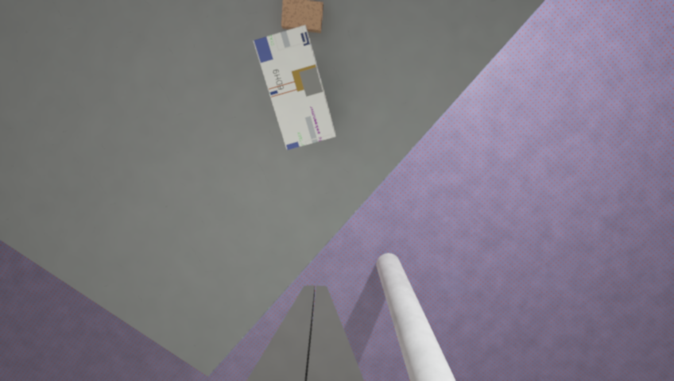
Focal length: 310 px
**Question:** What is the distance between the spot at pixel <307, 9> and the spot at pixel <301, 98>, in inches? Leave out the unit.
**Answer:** 7.2

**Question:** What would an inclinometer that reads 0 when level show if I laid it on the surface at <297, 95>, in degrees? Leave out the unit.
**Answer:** 0

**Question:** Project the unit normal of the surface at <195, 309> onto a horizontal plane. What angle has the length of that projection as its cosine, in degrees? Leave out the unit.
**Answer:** 90

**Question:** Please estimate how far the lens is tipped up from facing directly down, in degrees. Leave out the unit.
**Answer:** 13

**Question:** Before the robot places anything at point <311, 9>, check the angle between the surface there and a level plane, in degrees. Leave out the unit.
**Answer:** 0

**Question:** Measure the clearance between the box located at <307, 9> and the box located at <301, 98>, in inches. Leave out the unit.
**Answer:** 1.2

